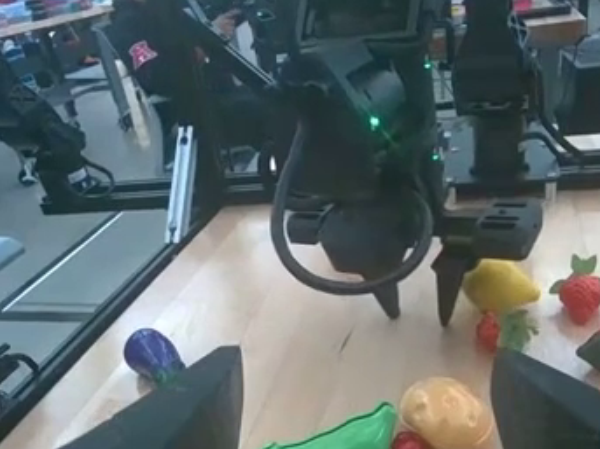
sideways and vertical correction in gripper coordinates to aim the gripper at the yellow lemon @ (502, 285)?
right by 12.6 cm, down by 8.8 cm
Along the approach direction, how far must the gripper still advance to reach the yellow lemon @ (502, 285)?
29.6 cm
